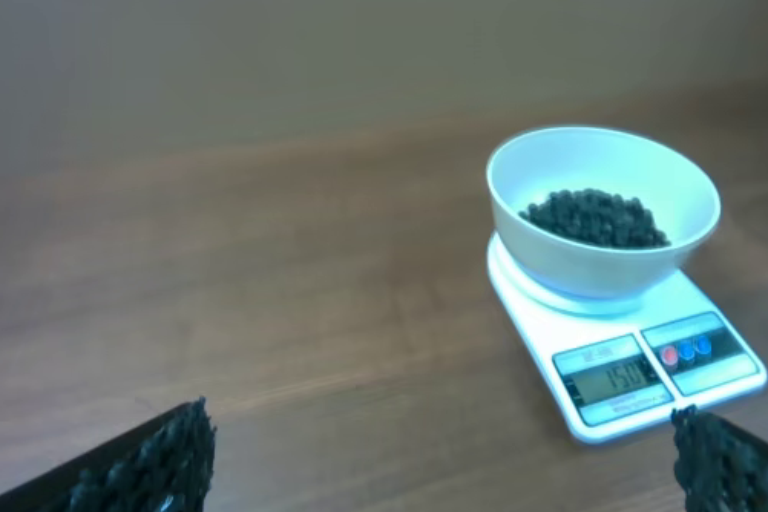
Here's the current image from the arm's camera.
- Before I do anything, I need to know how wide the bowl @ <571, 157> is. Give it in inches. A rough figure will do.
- Maybe 6 inches.
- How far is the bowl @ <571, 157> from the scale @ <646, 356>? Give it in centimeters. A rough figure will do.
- Around 18 centimeters.
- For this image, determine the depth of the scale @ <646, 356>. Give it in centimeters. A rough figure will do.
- About 35 centimeters from the camera.
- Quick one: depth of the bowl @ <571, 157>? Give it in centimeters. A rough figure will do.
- I'd estimate 44 centimeters.
